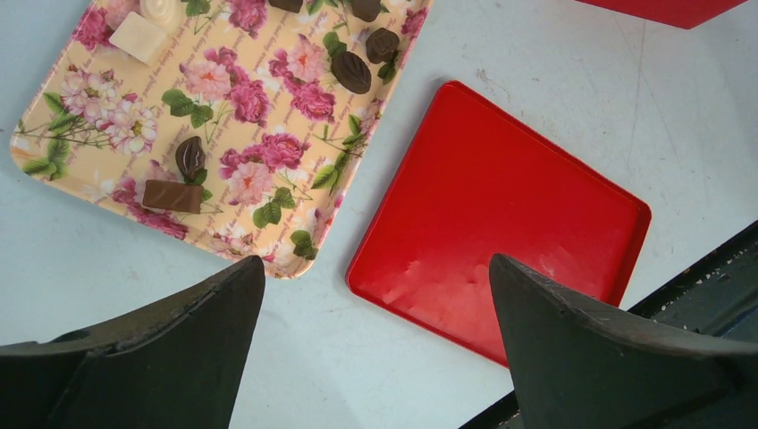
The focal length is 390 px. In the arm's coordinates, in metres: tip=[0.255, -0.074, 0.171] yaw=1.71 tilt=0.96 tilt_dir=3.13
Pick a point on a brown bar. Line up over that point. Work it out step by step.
Brown bar: pixel (169, 196)
Spot straight below the gripper: (334, 250)
Offset right in the image ≈ -0.119 m
Offset up in the image ≈ 0.039 m
Image right, in the arm's axes = (cos(yaw), sin(yaw)) = (cos(1.71), sin(1.71)) = (-0.139, 0.990)
Image up, in the arm's axes = (-sin(yaw), cos(yaw)) = (-0.990, -0.139)
Move = offset right × image right + offset up × image up = -0.119 × (-0.139, 0.990) + 0.039 × (-0.990, -0.139) = (-0.022, -0.123) m
Goal = tip + move = (0.255, -0.074) + (-0.022, -0.123) = (0.233, -0.197) m
Distance to move = √((-0.022)² + (-0.123)²) = 0.125 m
Lined up before moving (within 0.02 m)? 0.125 ≥ 0.02, so no
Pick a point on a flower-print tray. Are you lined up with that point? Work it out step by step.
Flower-print tray: pixel (238, 87)
Spot straight below the gripper: (334, 250)
Offset right in the image ≈ -0.075 m
Offset up in the image ≈ 0.126 m
Image right, in the arm's axes = (cos(yaw), sin(yaw)) = (cos(1.71), sin(1.71)) = (-0.139, 0.990)
Image up, in the arm's axes = (-sin(yaw), cos(yaw)) = (-0.990, -0.139)
Move = offset right × image right + offset up × image up = -0.075 × (-0.139, 0.990) + 0.126 × (-0.990, -0.139) = (-0.114, -0.092) m
Goal = tip + move = (0.255, -0.074) + (-0.114, -0.092) = (0.141, -0.166) m
Distance to move = √((-0.114)² + (-0.092)²) = 0.146 m
Lined up (within 0.02 m)? 0.146 ≥ 0.02, so no
